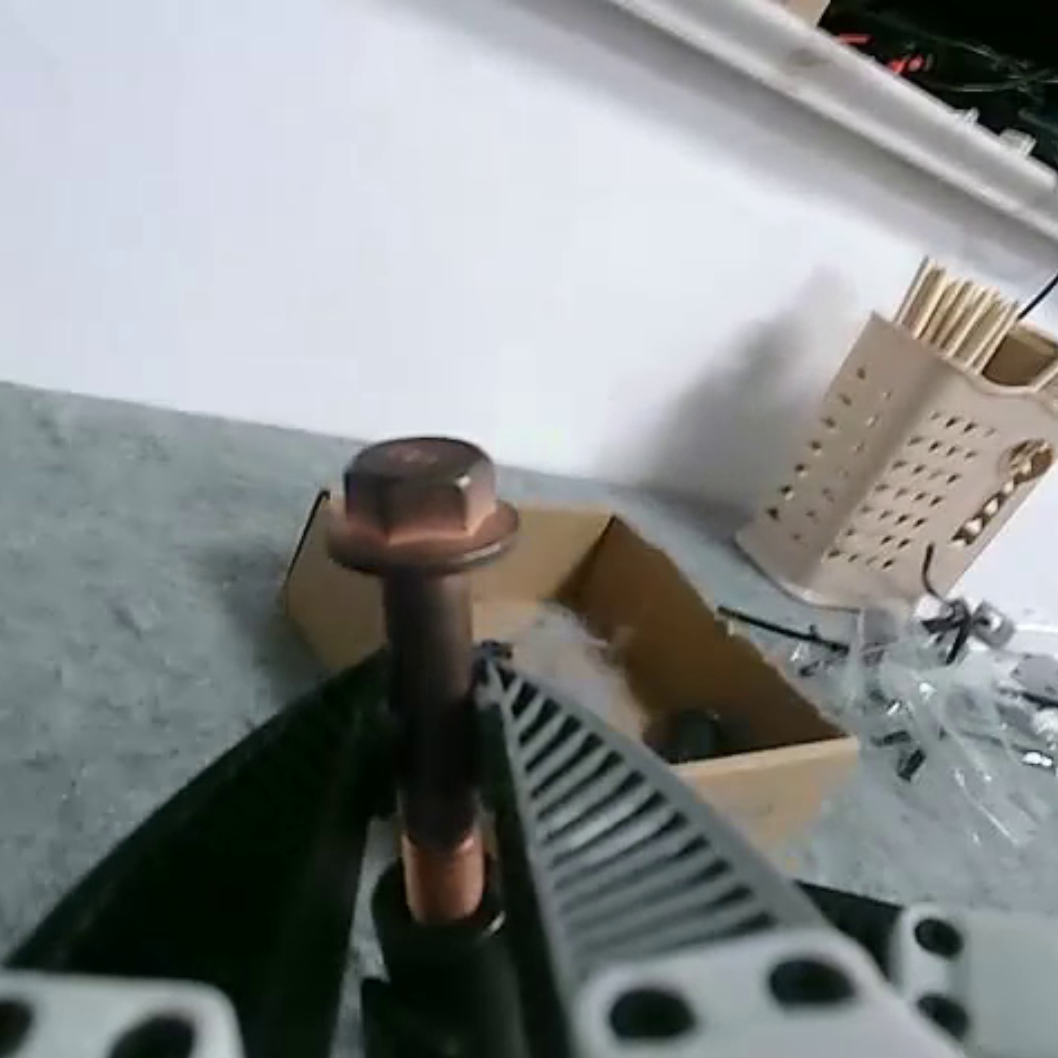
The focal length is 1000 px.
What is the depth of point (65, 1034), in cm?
7.2
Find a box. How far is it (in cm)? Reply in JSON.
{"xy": [581, 559], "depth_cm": 46.4}
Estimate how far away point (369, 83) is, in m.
0.437
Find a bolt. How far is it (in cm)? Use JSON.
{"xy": [422, 518], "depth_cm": 10.8}
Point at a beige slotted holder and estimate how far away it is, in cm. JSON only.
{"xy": [922, 451], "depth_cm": 54.6}
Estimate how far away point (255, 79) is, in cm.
41.8
